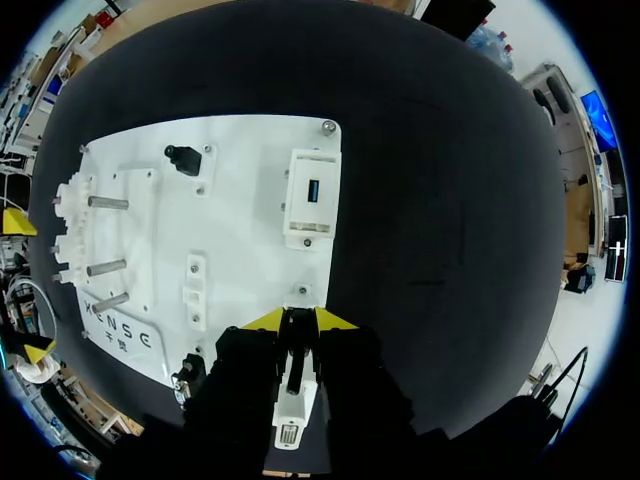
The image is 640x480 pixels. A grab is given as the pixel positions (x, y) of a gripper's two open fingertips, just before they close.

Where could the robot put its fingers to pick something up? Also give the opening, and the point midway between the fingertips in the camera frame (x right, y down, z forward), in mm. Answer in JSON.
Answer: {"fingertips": [[167, 172], [226, 159]], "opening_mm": 46, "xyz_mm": [-74, -44, 117]}

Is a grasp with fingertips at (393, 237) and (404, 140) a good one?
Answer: No

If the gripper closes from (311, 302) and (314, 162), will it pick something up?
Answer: No

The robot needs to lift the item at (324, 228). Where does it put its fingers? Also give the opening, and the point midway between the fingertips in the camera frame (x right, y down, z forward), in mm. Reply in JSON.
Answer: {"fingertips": [[271, 193], [353, 197]], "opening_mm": 51, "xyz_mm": [2, -24, 130]}

